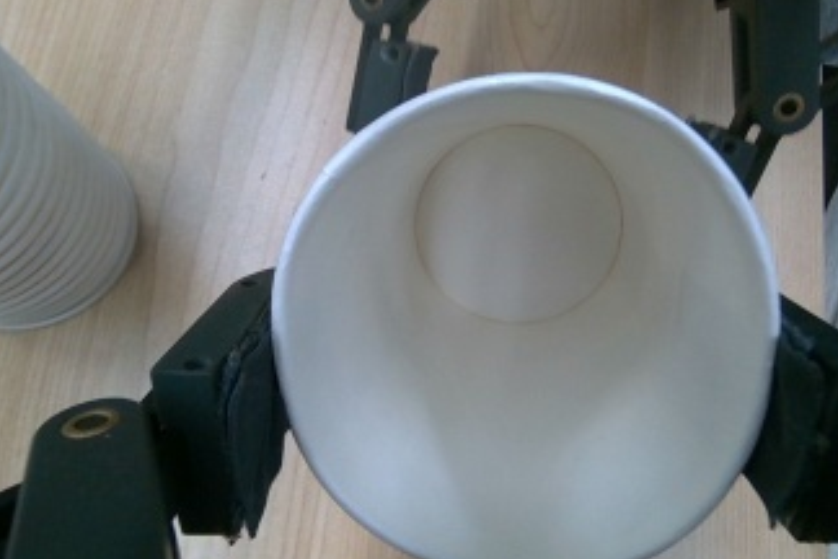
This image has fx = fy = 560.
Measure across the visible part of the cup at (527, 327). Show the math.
True size ~ 7.0 cm
Edges: (272, 327), (777, 327)
Size in the image = 777 - 272 = 505 px
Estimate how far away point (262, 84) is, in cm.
20.9
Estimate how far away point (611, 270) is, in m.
0.140
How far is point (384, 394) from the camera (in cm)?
9.9
